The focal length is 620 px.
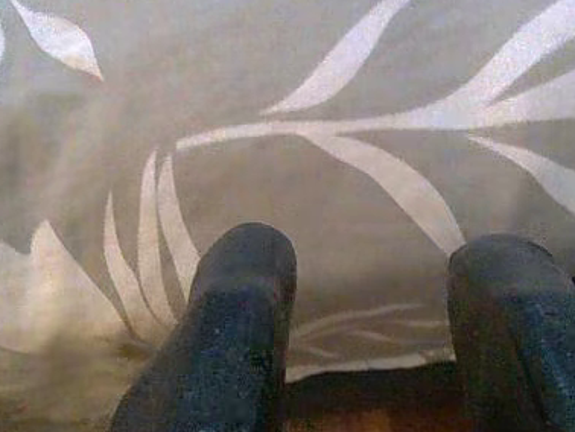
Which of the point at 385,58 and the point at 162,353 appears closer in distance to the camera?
the point at 162,353

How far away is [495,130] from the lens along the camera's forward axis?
0.17 meters

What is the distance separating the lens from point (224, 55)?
0.18 metres

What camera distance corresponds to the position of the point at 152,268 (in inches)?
7.55

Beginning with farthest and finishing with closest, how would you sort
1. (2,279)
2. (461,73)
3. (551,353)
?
(2,279), (461,73), (551,353)

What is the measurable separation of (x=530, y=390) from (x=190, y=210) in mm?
135

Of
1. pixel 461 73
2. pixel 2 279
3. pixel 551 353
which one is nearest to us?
pixel 551 353

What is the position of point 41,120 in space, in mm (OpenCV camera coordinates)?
(-76, -29, 194)

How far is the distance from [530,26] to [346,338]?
0.380 feet

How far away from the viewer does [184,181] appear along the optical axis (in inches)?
7.29

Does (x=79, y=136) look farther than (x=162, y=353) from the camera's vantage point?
Yes

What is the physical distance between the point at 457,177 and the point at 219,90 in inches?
2.90

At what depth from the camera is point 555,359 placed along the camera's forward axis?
6.3cm

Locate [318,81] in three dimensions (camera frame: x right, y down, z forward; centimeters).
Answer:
(0.9, -3.9, 17.8)

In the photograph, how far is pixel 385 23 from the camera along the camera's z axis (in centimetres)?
17.6

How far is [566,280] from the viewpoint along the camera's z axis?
0.08m

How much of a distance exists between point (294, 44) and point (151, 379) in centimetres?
13.6

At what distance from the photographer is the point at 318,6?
18.2 cm

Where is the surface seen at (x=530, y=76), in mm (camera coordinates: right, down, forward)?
(67, -38, 165)

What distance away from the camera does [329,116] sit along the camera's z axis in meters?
0.18

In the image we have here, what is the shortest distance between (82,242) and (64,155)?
0.03 metres

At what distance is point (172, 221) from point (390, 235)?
0.214ft

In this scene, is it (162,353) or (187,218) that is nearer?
(162,353)
